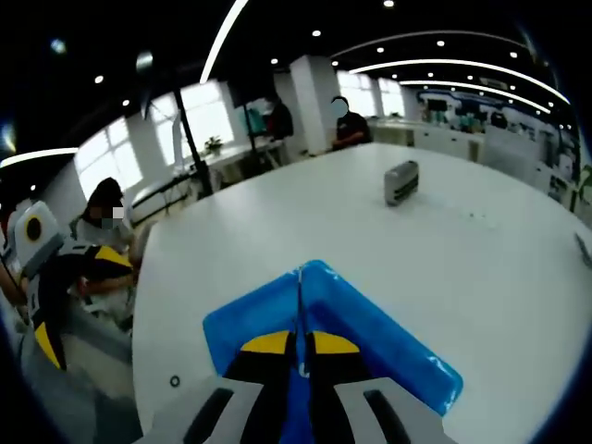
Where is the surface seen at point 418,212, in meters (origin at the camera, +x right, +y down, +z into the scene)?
(0.226, -0.046, 0.321)

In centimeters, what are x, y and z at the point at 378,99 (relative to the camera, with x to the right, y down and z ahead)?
(235.8, -405.1, 441.2)

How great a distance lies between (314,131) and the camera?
11.484 ft

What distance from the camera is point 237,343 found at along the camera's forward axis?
0.514 feet

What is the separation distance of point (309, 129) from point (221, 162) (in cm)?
244.7

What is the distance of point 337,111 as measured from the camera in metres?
1.954

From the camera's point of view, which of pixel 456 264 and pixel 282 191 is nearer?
pixel 456 264

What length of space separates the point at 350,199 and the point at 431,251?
218mm

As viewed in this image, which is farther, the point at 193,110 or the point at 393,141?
the point at 193,110

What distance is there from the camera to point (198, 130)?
3.194 meters

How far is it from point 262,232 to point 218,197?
0.353 m

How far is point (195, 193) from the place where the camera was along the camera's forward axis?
75.97 inches

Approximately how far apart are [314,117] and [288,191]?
3517 millimetres

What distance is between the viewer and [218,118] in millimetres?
3294

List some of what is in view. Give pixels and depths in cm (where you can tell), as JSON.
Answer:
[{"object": "tweezers", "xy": [300, 310]}, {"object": "washer", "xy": [175, 380], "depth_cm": 13.5}, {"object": "container", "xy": [370, 323], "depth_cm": 13.5}]

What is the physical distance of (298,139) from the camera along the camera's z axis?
13.574ft

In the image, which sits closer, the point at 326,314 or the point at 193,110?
the point at 326,314

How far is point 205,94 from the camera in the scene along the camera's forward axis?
291.5 cm
